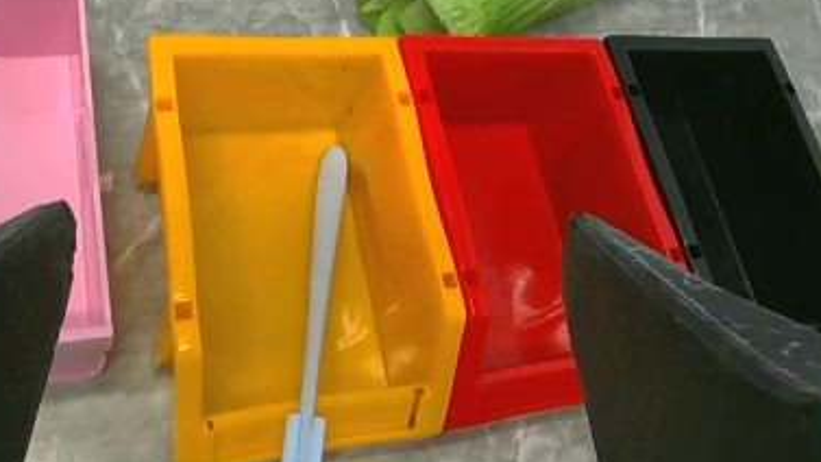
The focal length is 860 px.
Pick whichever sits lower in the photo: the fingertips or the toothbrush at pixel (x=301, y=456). the toothbrush at pixel (x=301, y=456)
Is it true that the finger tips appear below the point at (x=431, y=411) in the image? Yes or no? no
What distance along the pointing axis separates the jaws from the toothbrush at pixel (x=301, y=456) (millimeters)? 31
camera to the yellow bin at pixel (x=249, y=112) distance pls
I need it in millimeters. 432
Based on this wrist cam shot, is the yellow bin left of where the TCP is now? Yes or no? yes
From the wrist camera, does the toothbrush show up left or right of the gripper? left
